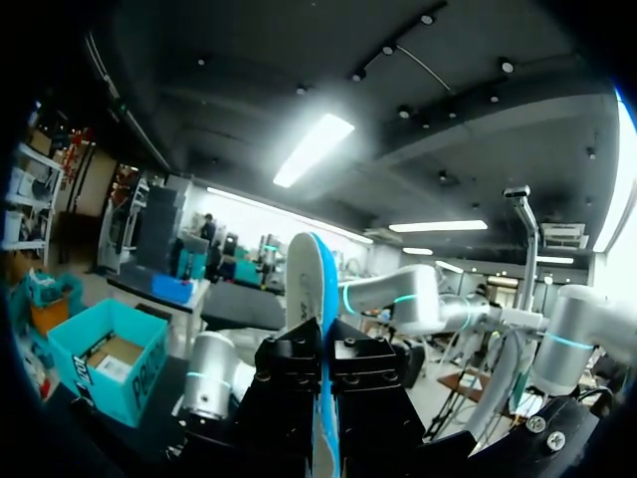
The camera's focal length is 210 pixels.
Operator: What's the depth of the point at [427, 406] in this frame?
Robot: 1.41 m
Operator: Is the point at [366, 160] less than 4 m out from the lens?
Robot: yep
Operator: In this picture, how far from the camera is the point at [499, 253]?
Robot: 3.70 m
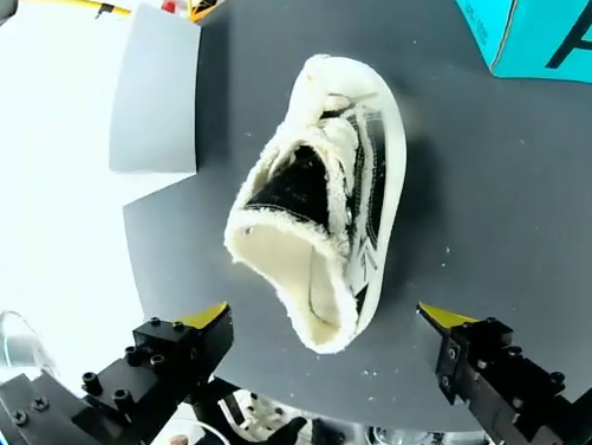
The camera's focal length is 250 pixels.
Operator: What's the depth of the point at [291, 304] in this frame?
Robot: 0.21 m
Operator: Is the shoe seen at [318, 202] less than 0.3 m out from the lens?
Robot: yep
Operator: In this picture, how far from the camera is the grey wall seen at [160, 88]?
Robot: 0.28 m
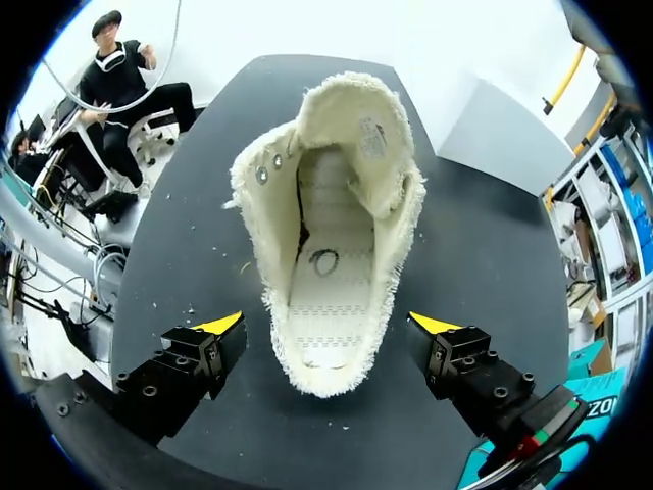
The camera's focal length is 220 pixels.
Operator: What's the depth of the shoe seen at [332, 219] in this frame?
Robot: 0.19 m
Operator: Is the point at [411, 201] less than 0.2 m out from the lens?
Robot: yep
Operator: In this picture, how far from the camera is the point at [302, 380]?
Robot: 0.10 m
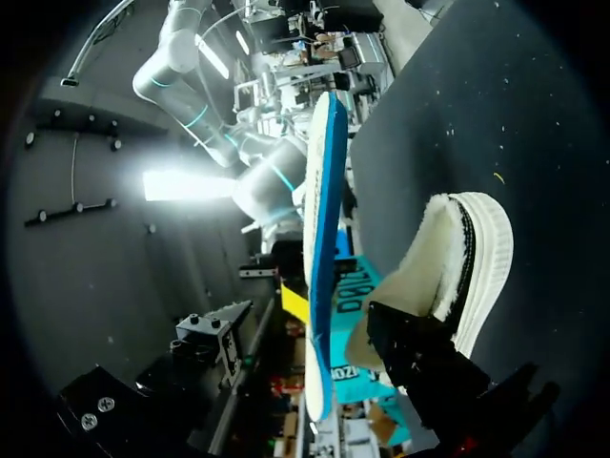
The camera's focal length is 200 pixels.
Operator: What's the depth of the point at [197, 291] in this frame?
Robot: 2.94 m
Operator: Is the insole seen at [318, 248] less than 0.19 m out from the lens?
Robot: yep
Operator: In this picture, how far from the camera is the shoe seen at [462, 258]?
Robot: 0.10 m
